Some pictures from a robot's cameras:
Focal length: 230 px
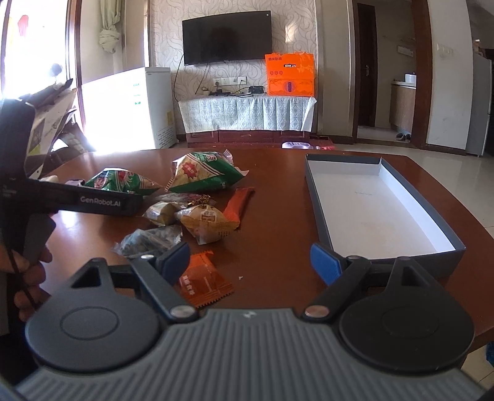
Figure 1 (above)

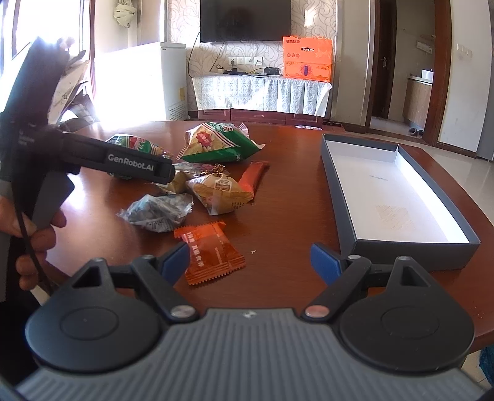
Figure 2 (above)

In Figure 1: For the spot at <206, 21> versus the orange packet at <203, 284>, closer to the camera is the orange packet at <203, 284>.
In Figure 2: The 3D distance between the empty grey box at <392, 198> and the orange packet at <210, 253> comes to 28.1 cm.
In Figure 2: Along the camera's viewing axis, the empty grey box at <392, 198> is 30.9 cm out.
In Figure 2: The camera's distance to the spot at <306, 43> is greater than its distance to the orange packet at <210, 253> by 135.1 cm.
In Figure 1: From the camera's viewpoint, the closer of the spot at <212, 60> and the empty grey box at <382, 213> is the empty grey box at <382, 213>.
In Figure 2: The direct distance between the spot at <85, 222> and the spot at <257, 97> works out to 187.8 cm.
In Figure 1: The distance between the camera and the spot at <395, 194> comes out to 37.1 cm.
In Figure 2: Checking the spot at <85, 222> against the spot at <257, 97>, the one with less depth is the spot at <85, 222>.
